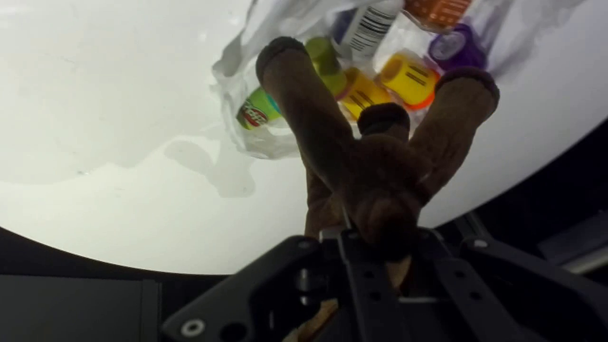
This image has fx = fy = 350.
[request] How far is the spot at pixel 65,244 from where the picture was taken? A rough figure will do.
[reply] Approximately 57 centimeters
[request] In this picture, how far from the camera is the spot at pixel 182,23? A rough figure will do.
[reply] Approximately 33 centimeters
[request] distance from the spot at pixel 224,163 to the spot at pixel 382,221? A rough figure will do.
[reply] Approximately 40 centimeters
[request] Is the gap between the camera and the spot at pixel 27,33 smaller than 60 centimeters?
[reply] Yes
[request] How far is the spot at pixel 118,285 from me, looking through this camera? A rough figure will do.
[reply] Approximately 223 centimeters
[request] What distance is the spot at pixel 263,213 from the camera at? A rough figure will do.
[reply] Approximately 64 centimeters
